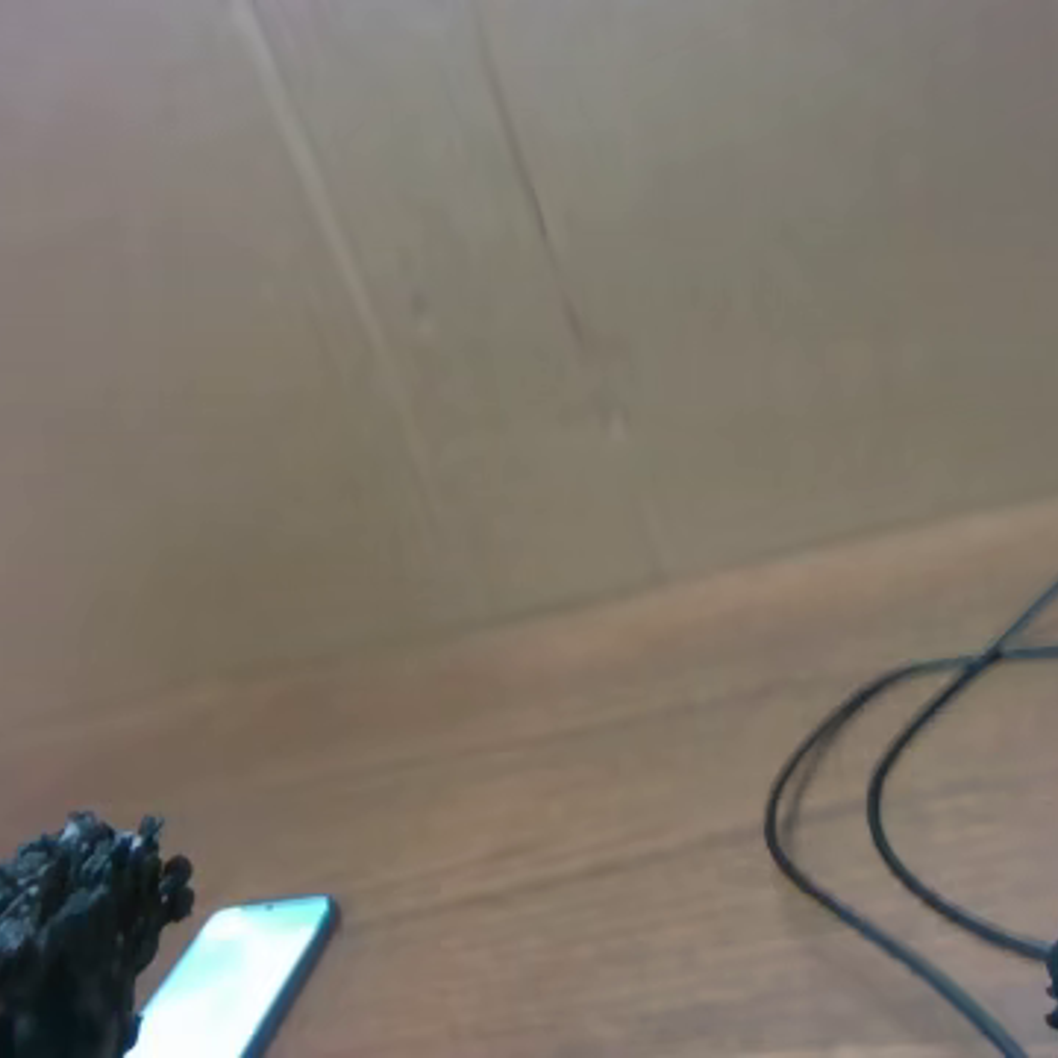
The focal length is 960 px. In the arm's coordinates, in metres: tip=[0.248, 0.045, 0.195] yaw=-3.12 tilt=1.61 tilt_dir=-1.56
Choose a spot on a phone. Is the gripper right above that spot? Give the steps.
Phone: pixel (213, 1012)
Where the gripper would land: below the image
Error right in the image ~ -0.259 m
Error up in the image ~ 0.223 m
Image right, in the arm's axes = (cos(yaw), sin(yaw)) = (cos(-3.12), sin(-3.12)) = (-1.000, -0.022)
Image up, in the arm's axes = (-sin(yaw), cos(yaw)) = (0.022, -1.000)
Move = error right * image right + error up * image up = -0.259 * (-1.000, -0.022) + 0.223 * (0.022, -1.000) = (0.264, -0.217) m
Target = tip + move = (0.248, 0.045) + (0.264, -0.217) = (0.512, -0.172) m
Distance to move = sqrt(0.264**2 + (-0.217)**2) = 0.342 m
Lined up (within 0.02 m)? 0.342 >= 0.02, so no
